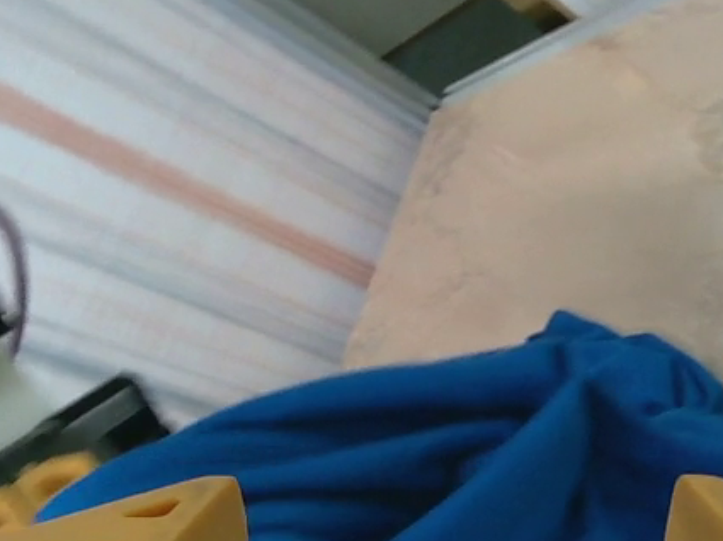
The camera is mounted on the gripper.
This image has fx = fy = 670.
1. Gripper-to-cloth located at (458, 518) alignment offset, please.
Right: 0.0 cm, down: 7.1 cm
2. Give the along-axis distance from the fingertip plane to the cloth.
6.4 cm
